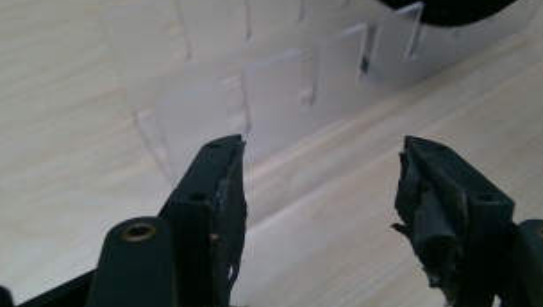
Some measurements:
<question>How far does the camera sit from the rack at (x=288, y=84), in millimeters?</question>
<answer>182</answer>
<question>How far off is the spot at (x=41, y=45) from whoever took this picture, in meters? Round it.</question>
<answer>0.27</answer>
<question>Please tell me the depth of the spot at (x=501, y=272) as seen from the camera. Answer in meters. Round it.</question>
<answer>0.07</answer>
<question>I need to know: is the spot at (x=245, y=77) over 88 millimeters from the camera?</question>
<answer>yes</answer>
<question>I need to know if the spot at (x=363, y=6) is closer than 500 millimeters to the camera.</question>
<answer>yes</answer>
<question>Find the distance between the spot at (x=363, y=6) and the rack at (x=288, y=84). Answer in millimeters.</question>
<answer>124</answer>
